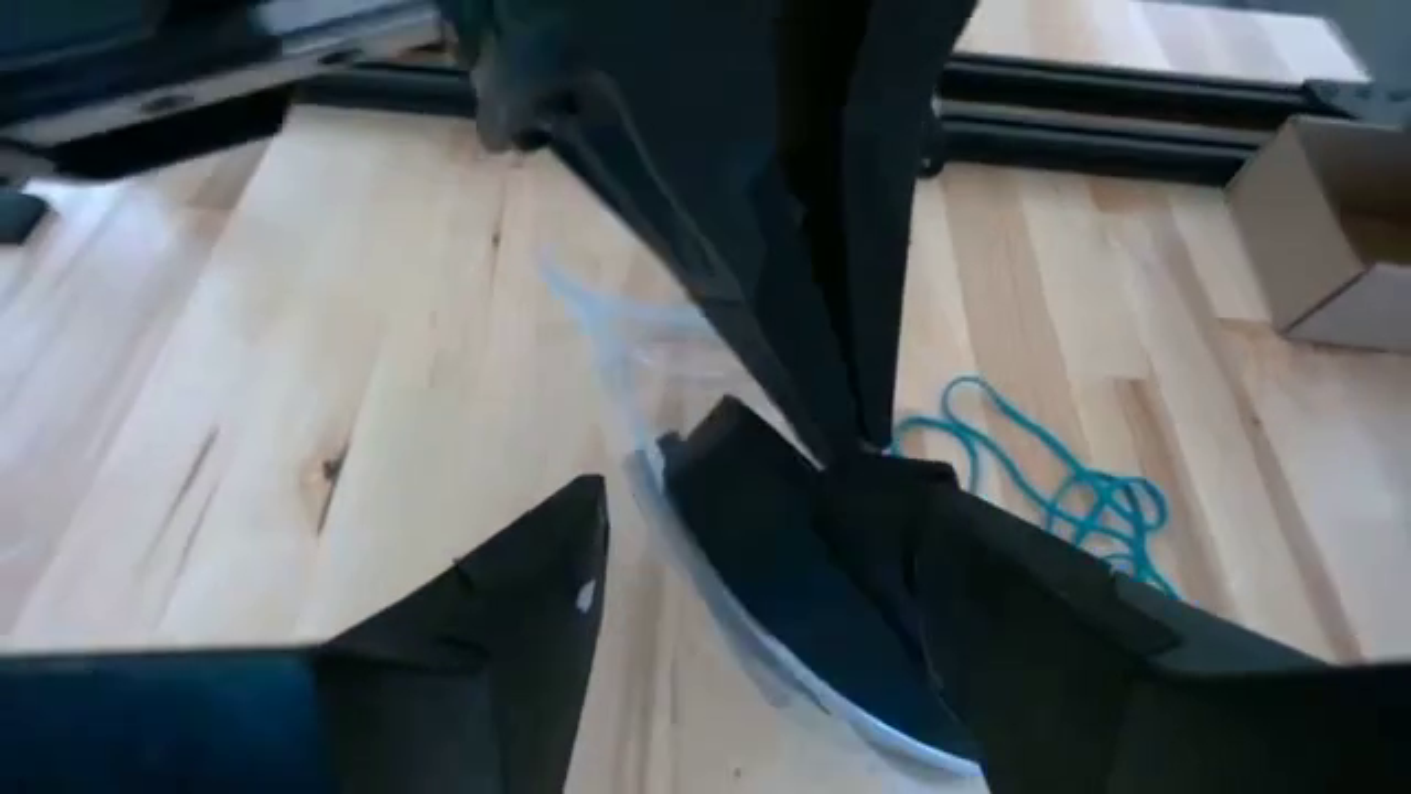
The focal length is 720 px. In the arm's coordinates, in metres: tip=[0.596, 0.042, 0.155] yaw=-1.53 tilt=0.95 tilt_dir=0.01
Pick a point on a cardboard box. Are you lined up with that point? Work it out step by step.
Cardboard box: at (1319, 190)
Spot straight below the gripper: (755, 571)
Offset right in the picture ≈ 0.285 m
Offset up in the picture ≈ 0.222 m
Picture right, in the arm's axes = (cos(yaw), sin(yaw)) = (cos(-1.53), sin(-1.53)) = (0.041, -0.999)
Picture up, in the arm's axes = (-sin(yaw), cos(yaw)) = (0.999, 0.041)
Move = offset right * picture right + offset up * picture up = 0.285 * (0.041, -0.999) + 0.222 * (0.999, 0.041) = (0.233, -0.276) m
Target = tip + move = (0.596, 0.042) + (0.233, -0.276) = (0.829, -0.234) m
Length of the move = sqrt(0.233^2 + (-0.276)^2) = 0.361 m
Lined up (within 0.02 m)? 0.361 >= 0.02, so no
